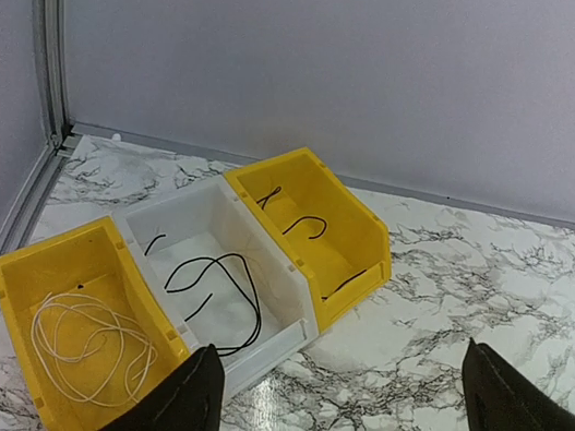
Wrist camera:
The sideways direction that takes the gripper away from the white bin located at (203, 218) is right.
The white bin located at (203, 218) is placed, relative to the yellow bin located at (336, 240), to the left in this shot.
